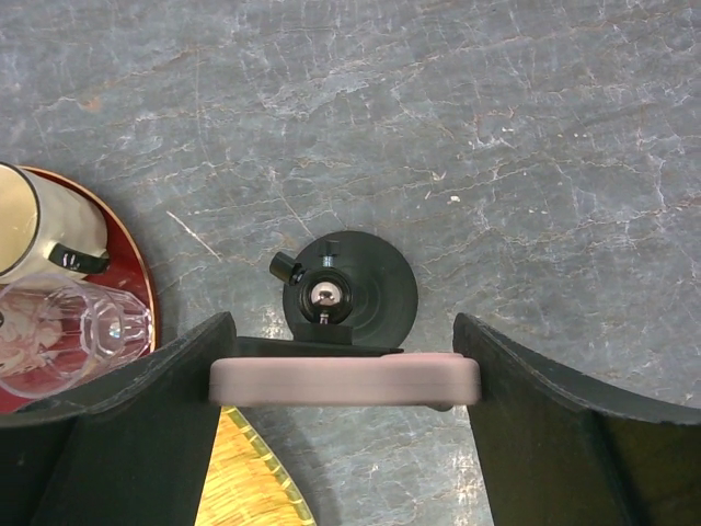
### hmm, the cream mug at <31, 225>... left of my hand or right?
Left for the cream mug at <31, 225>.

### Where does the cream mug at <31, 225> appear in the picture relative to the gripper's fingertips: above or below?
In the picture, the cream mug at <31, 225> is above the gripper's fingertips.

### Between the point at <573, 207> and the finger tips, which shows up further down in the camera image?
In the camera image, the finger tips appear further down.

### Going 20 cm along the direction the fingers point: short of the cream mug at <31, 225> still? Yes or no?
No.

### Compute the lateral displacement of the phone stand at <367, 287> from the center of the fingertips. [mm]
Probably 18 mm right.

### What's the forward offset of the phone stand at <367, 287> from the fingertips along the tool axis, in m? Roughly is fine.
0.13 m.

